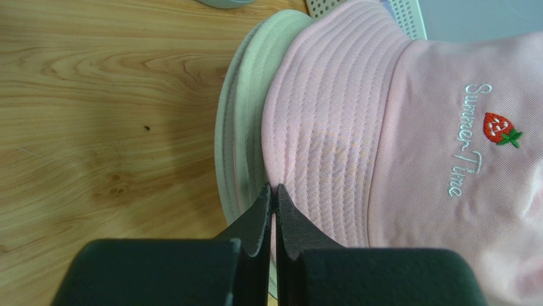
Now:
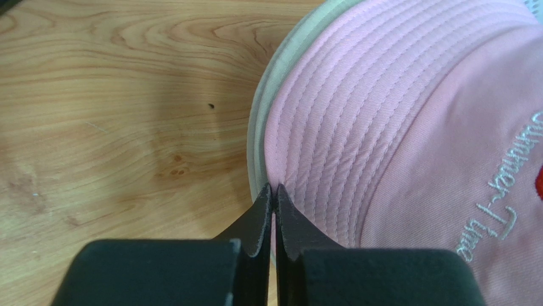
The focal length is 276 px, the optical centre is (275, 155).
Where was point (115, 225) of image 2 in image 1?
[50, 248]
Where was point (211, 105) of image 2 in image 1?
[147, 127]
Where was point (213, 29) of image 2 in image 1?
[144, 62]
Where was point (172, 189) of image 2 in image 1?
[111, 208]
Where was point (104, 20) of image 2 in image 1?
[33, 54]
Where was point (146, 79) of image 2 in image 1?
[79, 106]
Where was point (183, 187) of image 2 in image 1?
[123, 205]
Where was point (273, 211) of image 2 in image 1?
on the gripper
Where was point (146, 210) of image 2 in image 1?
[85, 230]
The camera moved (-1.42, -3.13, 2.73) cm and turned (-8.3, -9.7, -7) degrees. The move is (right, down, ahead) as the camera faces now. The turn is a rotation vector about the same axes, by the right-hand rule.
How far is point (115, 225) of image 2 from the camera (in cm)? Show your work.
In image 1: (50, 248)
Lens distortion: small
Without the rotation = (50, 248) rotated by (8.3, 9.7, 7) degrees = (118, 176)
Parallax in y = 176 - 225 = -49 px
Pixels from centre = 176 - 155 = 21 px
Depth = (focal length × move down - pixels from centre × move ahead) / parallax = (276 × (-3.13) - 21 × 2.73) / (-49) = (-863.88 - 57.33) / (-49) = -921.21 / (-49) = 18.8 cm
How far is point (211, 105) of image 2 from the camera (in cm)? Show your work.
In image 1: (147, 127)
Lens distortion: small
Without the rotation = (147, 127) rotated by (8.3, 9.7, 7) degrees = (204, 76)
Parallax in y = 76 - 105 = -29 px
Pixels from centre = 76 - 155 = -79 px
Depth = (focal length × move down - pixels from centre × move ahead) / parallax = (276 × (-3.13) - (-79) × 2.73) / (-29) = (-863.88 - (-215.67)) / (-29) = -648.21 / (-29) = 22.4 cm
